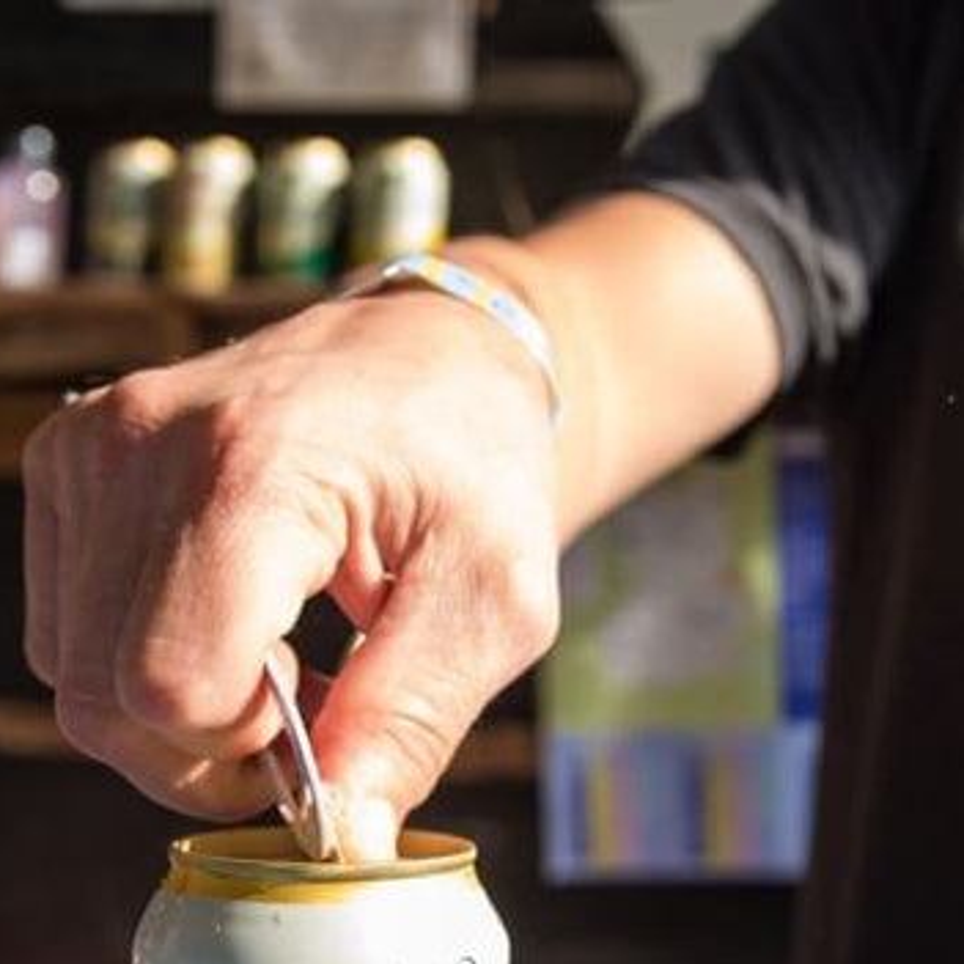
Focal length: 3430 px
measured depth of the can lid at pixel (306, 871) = 597 mm
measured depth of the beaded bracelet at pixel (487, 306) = 729 mm
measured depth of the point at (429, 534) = 659 mm
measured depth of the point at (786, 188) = 866 mm
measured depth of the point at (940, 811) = 899 mm
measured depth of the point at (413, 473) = 657 mm
